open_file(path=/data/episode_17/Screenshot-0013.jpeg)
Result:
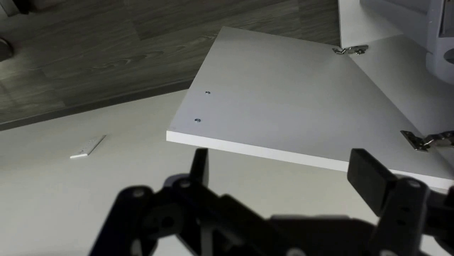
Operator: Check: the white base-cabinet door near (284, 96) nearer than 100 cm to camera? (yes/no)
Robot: yes
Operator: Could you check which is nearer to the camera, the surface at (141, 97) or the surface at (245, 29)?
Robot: the surface at (245, 29)
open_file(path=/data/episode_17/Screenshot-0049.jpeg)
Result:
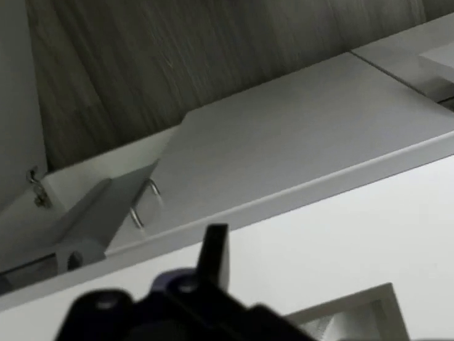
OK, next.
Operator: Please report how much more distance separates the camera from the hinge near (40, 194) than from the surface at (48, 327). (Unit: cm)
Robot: 77 cm
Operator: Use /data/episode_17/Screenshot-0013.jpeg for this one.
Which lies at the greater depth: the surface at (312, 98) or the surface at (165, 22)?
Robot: the surface at (165, 22)
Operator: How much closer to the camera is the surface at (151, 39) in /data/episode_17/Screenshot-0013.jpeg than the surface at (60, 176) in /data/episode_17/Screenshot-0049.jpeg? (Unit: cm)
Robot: 22 cm
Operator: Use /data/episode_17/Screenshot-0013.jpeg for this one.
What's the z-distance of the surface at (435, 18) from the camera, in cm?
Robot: 41 cm
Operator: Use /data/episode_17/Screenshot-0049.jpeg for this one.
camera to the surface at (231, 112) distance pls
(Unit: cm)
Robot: 103 cm
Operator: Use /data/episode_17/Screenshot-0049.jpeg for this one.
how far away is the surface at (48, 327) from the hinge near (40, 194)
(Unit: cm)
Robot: 84 cm
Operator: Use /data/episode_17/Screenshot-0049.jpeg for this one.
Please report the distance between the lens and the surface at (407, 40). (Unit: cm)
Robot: 100 cm
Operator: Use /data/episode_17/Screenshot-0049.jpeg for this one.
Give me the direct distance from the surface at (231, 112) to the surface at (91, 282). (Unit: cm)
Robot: 60 cm
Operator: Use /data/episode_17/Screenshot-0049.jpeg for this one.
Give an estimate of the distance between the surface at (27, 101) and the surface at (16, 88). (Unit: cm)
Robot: 7 cm
